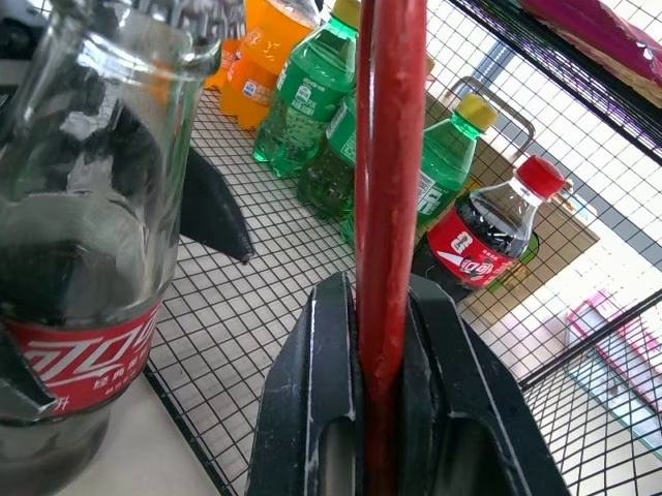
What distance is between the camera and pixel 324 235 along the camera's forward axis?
0.381 m

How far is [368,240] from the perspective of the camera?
2.31 inches

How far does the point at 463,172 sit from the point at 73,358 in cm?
29.3

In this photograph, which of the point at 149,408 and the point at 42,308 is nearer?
the point at 42,308

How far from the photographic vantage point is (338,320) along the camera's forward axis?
0.071 metres

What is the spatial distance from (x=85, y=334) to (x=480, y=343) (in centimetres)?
9.9

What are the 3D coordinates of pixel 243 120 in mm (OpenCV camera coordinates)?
(-88, -135, 435)

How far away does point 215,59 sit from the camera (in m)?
0.105

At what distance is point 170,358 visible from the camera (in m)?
0.218

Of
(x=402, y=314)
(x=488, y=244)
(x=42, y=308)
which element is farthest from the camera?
(x=488, y=244)

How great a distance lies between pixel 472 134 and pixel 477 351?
0.285m

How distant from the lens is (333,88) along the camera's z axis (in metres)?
0.345

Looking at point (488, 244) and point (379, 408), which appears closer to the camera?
point (379, 408)

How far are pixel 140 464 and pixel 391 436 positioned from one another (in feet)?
0.546

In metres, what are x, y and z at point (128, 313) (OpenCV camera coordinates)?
(-0.057, 0.019, 0.117)

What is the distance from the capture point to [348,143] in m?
0.358

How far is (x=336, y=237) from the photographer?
0.391m

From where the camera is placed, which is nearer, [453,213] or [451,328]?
[451,328]

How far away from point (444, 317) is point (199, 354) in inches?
7.39

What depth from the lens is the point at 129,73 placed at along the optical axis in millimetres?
94

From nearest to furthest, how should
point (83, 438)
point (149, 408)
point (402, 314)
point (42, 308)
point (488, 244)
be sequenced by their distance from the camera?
point (402, 314)
point (42, 308)
point (83, 438)
point (149, 408)
point (488, 244)

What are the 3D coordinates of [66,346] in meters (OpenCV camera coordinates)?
(-0.069, 0.026, 0.107)

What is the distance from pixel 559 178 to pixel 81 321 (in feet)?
0.946
